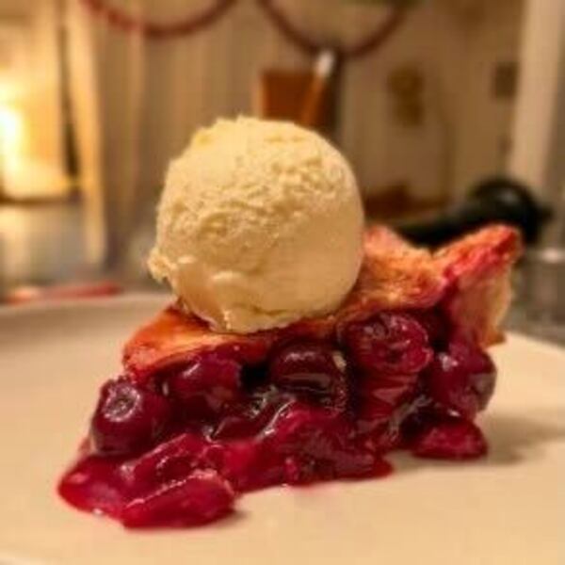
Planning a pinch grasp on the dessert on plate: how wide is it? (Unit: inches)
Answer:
It's about 5.0 inches across.
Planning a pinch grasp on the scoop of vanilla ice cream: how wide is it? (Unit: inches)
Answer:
It's about 2.1 inches across.
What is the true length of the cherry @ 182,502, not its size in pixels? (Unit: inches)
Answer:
1.0 inches, roughly.
